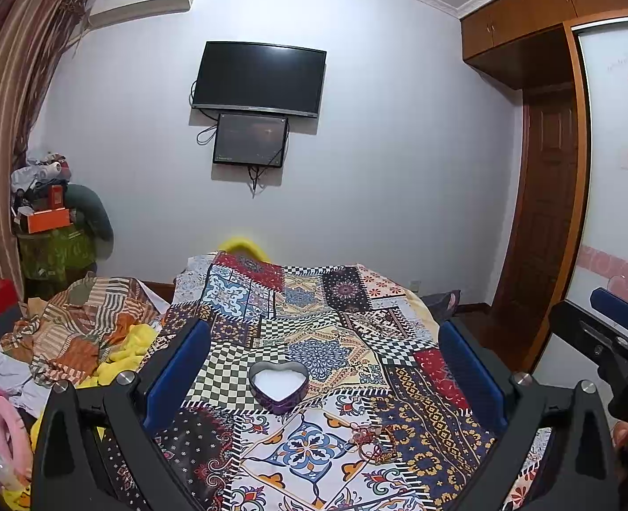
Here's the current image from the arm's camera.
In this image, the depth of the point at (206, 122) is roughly 1.36 m.
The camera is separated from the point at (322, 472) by 0.24 m.
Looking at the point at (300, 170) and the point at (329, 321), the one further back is the point at (300, 170).
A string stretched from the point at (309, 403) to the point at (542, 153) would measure 2.27 m.
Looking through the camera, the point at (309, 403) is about 0.39 m away.
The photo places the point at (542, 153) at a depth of 1.42 m.
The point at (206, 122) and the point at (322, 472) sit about 1.63 m from each other.
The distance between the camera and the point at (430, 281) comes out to 1.93 m.
